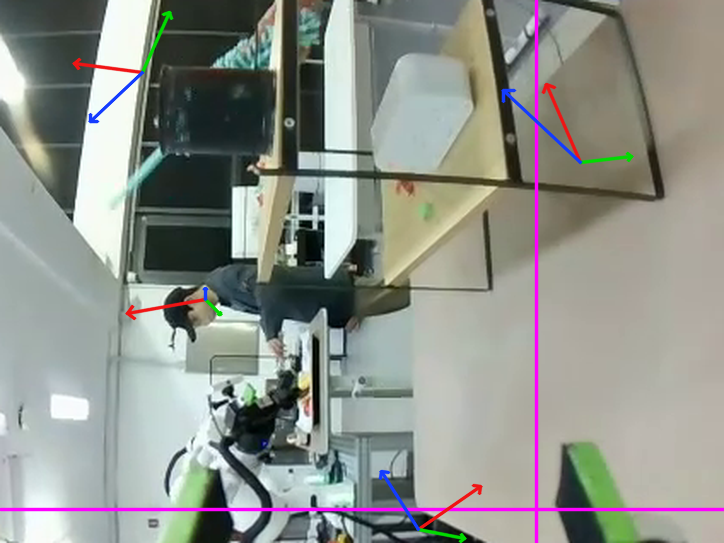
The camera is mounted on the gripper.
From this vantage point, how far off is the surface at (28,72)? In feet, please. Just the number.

17.2

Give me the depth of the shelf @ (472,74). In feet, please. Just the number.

1.8

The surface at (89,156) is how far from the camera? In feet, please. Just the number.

17.6

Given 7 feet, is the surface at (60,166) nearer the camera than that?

No.

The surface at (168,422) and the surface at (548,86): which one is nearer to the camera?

surface at (548,86)

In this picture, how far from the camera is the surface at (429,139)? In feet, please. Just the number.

2.0

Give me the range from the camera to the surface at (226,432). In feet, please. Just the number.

3.4

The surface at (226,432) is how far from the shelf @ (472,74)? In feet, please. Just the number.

2.5

